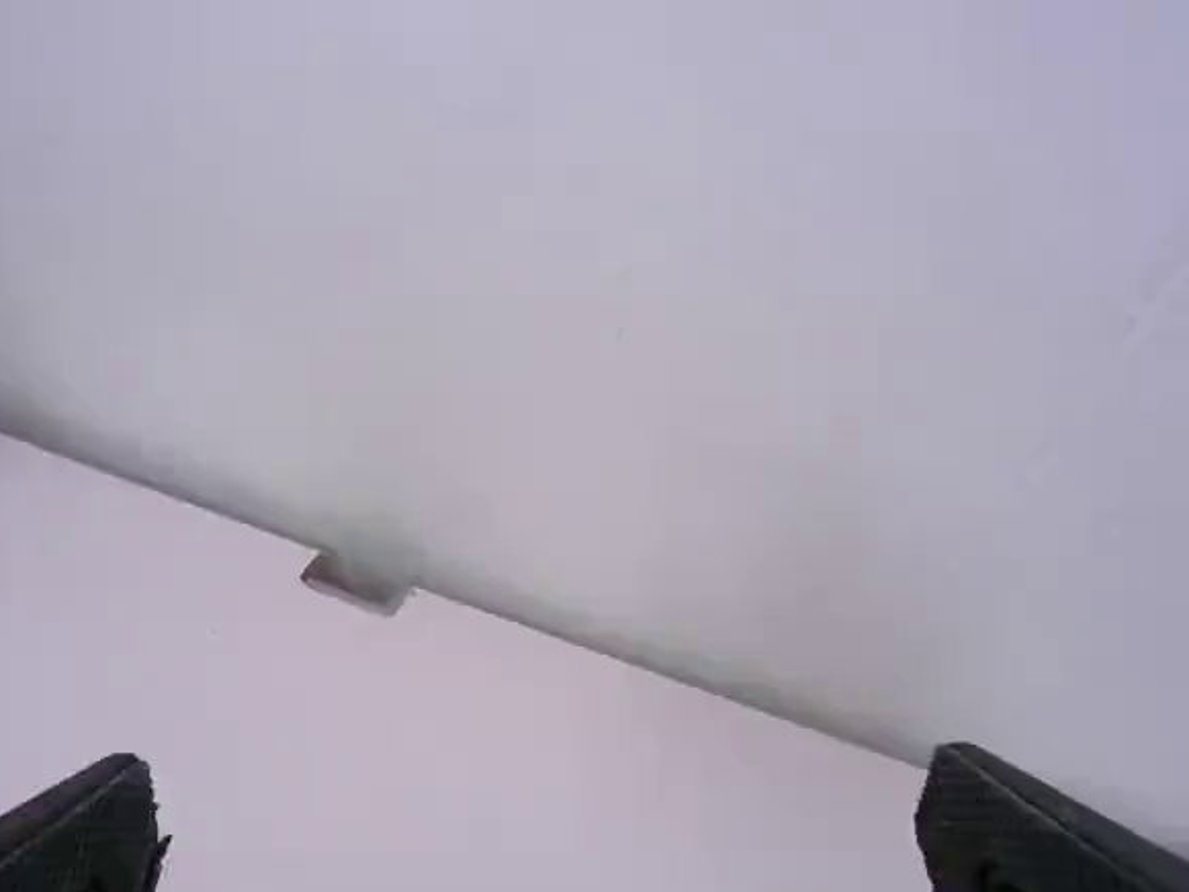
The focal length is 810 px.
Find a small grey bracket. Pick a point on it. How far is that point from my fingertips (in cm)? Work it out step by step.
Where the fingertips would meet: pixel (542, 794), depth ≈ 9.5 cm
Small grey bracket: pixel (326, 573), depth ≈ 51.2 cm
Ahead = object depth - fingertip depth = 51.2 - 9.5 = 41.7 cm
Right of the fingertips ≈ -13.5 cm
Down from the fingertips ≈ 1.2 cm
Straight-line distance = sqrt(ahead^2 + right^2 + down^2) = sqrt(41.7^2 + (-13.5)^2 + 1.2^2) = 43.8 cm
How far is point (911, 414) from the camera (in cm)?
37.4
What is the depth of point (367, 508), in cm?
52.2
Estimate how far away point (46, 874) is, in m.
0.07
